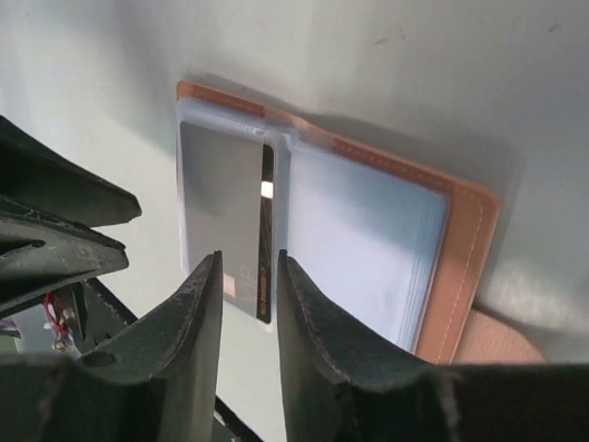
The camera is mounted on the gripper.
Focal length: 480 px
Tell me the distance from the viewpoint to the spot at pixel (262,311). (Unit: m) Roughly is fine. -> 0.22 m.
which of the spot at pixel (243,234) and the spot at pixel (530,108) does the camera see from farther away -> The spot at pixel (243,234).
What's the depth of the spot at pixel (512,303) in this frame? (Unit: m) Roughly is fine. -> 0.15 m.
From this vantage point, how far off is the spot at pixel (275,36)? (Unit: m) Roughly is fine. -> 0.18 m.
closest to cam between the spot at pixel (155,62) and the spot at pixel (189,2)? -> The spot at pixel (189,2).
